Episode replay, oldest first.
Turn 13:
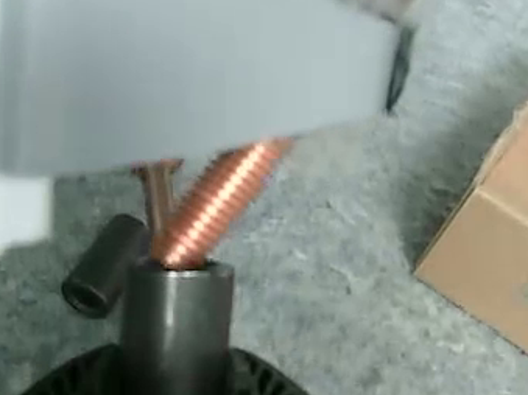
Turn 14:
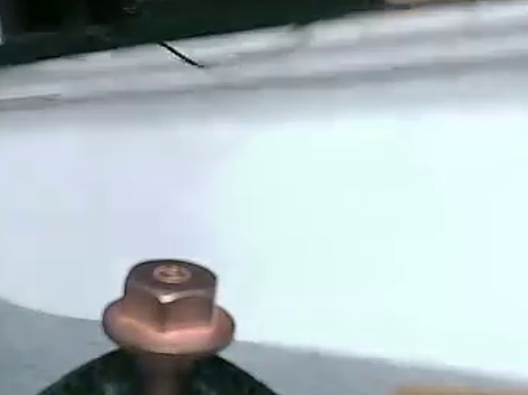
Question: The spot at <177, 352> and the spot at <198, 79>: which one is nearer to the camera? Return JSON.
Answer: {"estimate": "spot at <177, 352>"}

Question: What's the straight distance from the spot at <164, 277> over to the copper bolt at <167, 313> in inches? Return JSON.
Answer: {"estimate_in": 0.3}

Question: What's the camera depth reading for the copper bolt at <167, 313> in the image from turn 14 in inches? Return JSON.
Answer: {"estimate_in": 4.7}

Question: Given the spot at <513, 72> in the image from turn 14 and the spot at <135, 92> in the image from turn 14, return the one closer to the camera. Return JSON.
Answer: {"estimate": "spot at <513, 72> in the image from turn 14"}

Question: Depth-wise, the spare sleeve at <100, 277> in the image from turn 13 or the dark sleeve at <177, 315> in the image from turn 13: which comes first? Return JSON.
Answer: {"estimate": "dark sleeve"}

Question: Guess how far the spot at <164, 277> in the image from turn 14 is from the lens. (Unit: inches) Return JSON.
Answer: {"estimate_in": 4.9}

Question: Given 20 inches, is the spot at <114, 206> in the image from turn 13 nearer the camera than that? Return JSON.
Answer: {"estimate": true}

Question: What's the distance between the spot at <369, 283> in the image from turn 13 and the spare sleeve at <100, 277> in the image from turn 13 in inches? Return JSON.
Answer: {"estimate_in": 4.0}

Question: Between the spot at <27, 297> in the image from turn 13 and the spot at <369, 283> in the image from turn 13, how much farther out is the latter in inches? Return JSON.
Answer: {"estimate_in": 1.6}

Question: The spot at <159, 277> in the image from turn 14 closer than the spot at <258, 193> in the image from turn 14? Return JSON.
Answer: {"estimate": true}

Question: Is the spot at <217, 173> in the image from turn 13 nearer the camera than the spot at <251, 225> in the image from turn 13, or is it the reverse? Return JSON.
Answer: {"estimate": "spot at <217, 173> in the image from turn 13"}

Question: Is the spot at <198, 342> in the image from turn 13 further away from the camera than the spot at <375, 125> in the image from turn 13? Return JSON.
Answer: {"estimate": false}

